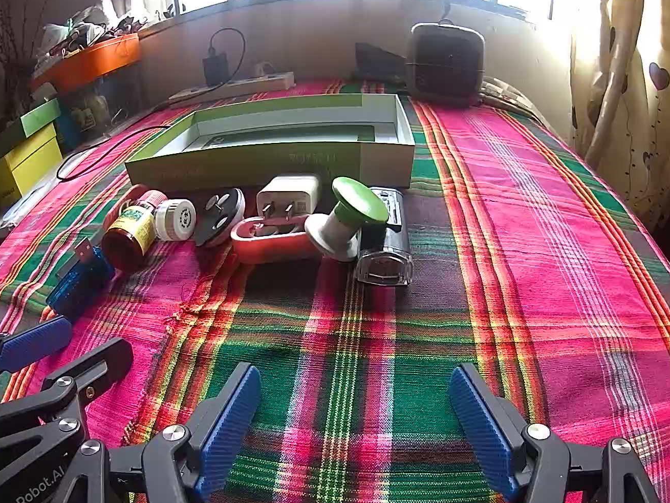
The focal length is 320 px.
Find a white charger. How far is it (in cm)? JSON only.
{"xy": [287, 197], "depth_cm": 17.3}
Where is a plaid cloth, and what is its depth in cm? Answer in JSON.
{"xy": [355, 498], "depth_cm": 9.1}
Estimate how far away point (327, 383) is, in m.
0.122
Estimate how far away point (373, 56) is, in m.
0.500
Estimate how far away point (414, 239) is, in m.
0.184
